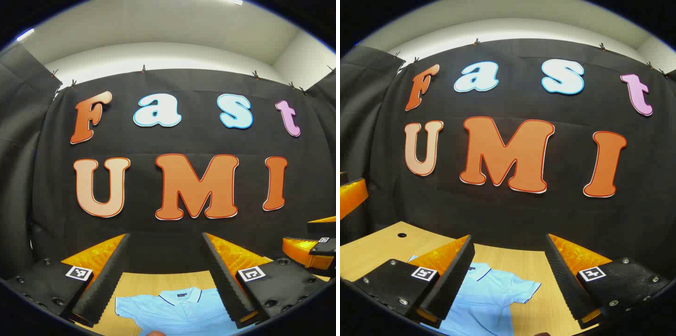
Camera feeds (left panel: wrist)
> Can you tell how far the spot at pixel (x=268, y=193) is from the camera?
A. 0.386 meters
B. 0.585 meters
B
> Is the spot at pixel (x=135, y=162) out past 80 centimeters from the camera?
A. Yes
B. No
B
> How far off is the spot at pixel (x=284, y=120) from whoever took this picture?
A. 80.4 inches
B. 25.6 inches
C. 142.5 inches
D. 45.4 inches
B
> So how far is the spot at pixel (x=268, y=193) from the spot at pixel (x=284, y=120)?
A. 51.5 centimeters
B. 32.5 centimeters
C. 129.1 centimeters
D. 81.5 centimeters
A
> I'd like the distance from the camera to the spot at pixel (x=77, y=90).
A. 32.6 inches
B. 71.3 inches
A
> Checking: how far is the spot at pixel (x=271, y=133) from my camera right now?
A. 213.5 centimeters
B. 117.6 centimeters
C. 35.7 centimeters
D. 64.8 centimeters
D
